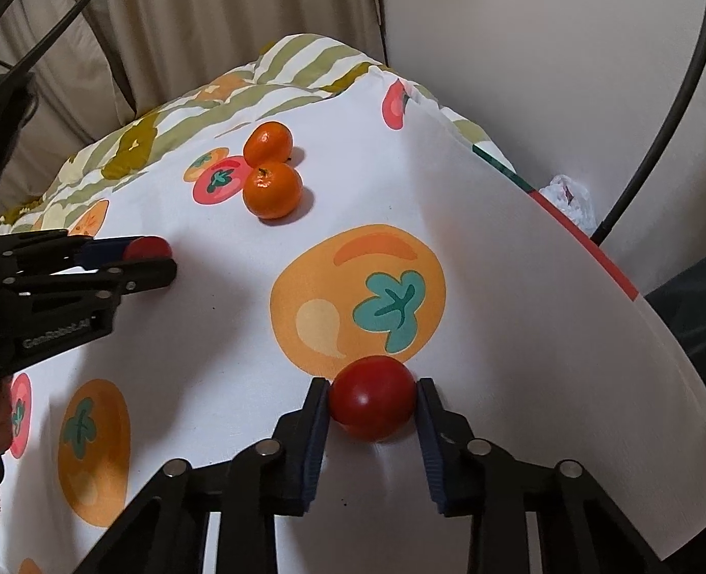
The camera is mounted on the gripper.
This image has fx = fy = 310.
Q1. depth of point (497, 195)
A1. About 10.9 cm.

Q2. What's the range from the camera to point (137, 254)?
A2. About 16.1 cm.

Q3. I need the depth offset of point (500, 115) relative to point (346, 414), please.
A3. About 55.0 cm.

Q4. What's the depth of point (251, 323) in this frame?
A4. About 15.3 cm.

Q5. Tell me how far into the scene point (399, 267) sits, measured from the camera.
A5. About 15.8 cm.

Q6. Where along the depth axis is point (285, 193), counting from the camera?
A6. About 17.3 cm.

Q7. Please estimate how far point (137, 254) lies from point (497, 195).
A7. About 19.7 cm.

